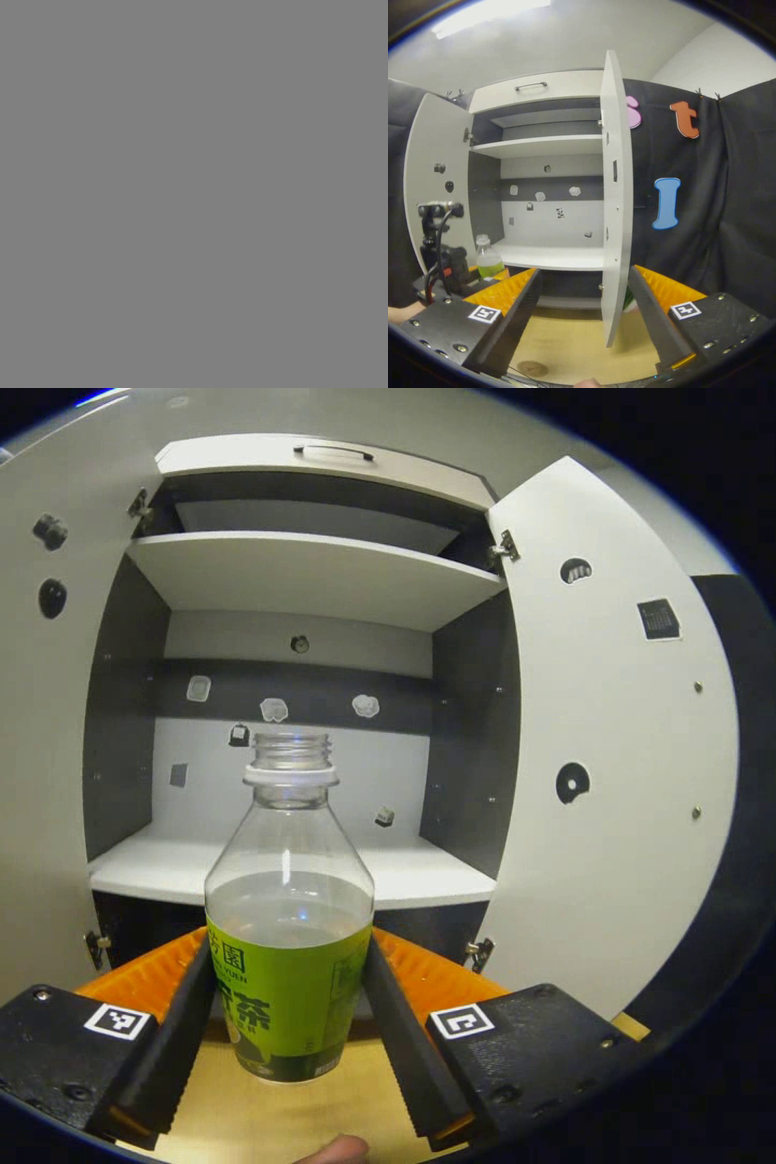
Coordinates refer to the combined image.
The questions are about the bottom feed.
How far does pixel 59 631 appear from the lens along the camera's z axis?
0.165 m

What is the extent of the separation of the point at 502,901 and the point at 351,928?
31.3cm

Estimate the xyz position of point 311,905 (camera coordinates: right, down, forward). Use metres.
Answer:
(-0.022, 0.046, 0.098)

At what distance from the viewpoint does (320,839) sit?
111mm

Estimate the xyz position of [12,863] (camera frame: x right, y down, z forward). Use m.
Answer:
(-0.264, 0.076, 0.128)

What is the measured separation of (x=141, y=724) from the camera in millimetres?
418

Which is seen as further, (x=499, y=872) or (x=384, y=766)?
(x=384, y=766)

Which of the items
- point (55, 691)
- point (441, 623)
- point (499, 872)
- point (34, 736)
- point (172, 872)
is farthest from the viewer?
point (441, 623)

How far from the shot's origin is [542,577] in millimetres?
303

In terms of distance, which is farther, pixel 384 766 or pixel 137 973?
pixel 384 766

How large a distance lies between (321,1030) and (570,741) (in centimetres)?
31.7

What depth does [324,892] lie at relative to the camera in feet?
0.335

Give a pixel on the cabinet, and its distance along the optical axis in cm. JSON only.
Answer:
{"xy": [300, 712], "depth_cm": 56.9}

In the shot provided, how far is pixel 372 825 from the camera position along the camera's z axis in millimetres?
634

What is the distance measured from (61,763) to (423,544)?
692mm

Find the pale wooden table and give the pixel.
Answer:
[292, 1121]

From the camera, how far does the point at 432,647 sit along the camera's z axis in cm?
64.5

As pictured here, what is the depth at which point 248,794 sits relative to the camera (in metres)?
0.550

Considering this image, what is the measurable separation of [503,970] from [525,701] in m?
0.337
